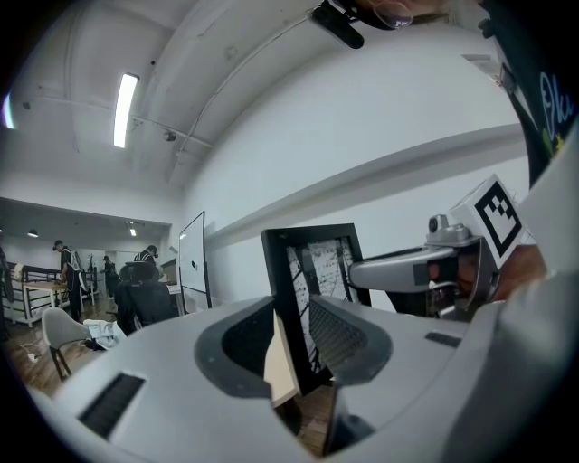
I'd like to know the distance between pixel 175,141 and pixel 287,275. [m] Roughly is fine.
approx. 3.2m
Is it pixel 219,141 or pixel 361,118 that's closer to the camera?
pixel 361,118
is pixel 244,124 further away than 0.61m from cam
yep
